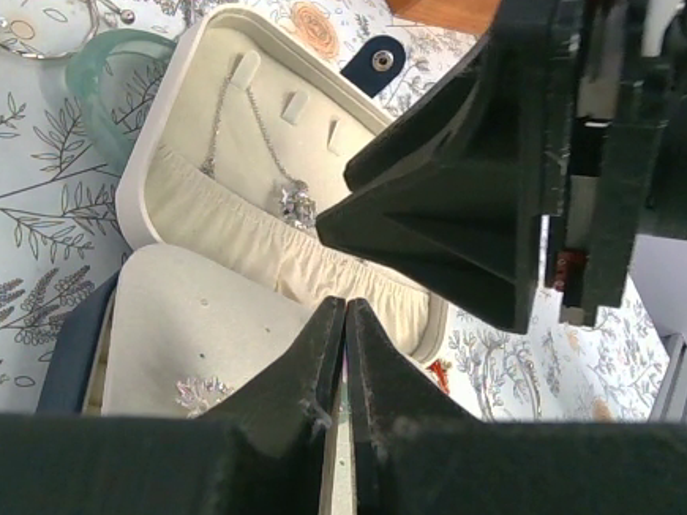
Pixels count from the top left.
the spot at pixel [484, 392] camera depth: 358 millimetres
dist the spot at pixel [82, 131] to the spot at pixel [60, 343]: 82 millimetres
distance from camera to the spot at pixel [551, 315]: 465 millimetres
the spot at pixel [82, 131] distance to camera: 223 millimetres
nearer item, the spot at pixel [555, 87] vs the spot at pixel [97, 174]: The spot at pixel [555, 87]
